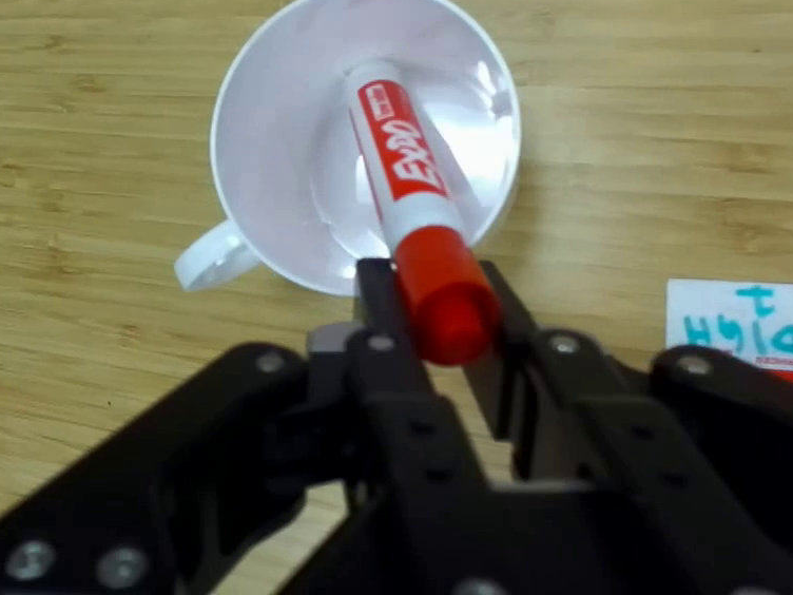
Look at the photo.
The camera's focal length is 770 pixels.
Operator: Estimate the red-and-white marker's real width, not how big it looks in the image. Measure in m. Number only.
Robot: 0.017
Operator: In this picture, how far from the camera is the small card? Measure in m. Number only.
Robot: 0.224
